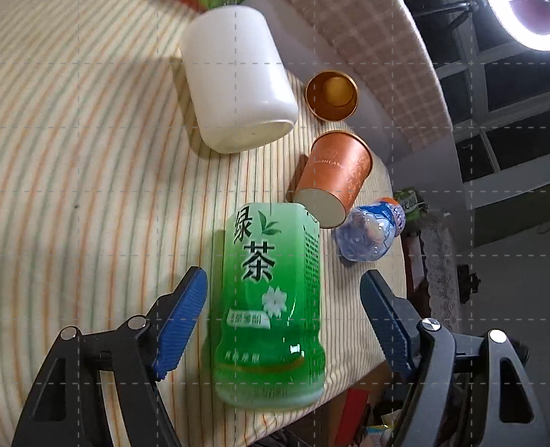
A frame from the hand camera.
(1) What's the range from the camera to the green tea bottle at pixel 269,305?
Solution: 12.7 centimeters
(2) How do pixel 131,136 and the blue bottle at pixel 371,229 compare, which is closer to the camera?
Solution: Pixel 131,136
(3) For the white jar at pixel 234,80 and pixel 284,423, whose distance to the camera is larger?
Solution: Pixel 284,423
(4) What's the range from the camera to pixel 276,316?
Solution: 12.5 centimeters
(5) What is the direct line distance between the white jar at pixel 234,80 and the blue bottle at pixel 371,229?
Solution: 19.8 centimeters
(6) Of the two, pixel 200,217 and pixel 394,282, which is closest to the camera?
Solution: Pixel 200,217
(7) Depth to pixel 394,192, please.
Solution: 86.3 centimeters
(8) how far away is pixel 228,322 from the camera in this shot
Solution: 13.0 centimeters
